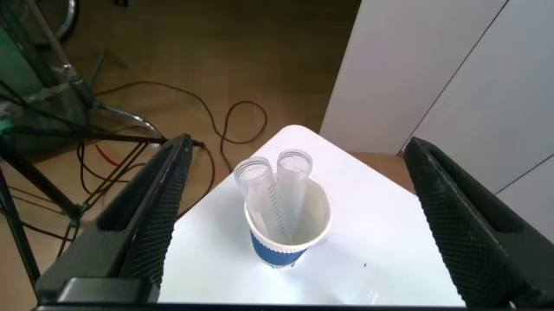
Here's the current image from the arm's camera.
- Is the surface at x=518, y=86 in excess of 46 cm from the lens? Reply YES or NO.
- YES.
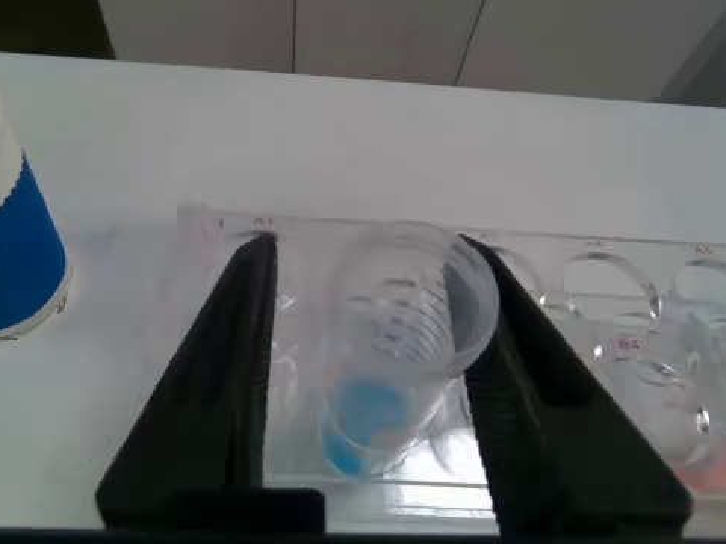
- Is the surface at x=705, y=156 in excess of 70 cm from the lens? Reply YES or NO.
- NO.
